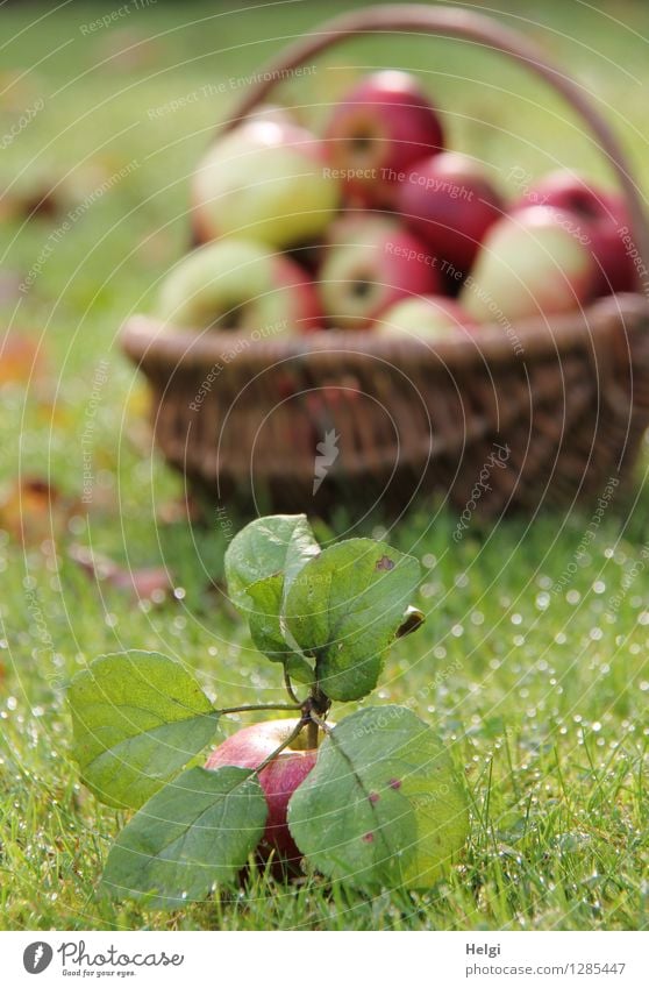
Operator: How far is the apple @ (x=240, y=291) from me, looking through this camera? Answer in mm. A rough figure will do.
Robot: 894 mm.
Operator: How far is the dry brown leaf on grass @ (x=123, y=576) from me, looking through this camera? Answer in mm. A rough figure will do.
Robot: 820 mm.
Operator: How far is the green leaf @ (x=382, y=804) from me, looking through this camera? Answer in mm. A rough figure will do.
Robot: 566 mm.
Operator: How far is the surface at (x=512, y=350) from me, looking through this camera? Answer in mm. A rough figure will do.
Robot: 824 mm.
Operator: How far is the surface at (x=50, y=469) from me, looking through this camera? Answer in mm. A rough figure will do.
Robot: 943 mm.
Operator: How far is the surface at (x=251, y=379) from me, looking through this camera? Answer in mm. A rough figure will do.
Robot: 829 mm.
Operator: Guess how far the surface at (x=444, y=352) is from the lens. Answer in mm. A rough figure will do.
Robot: 818 mm.
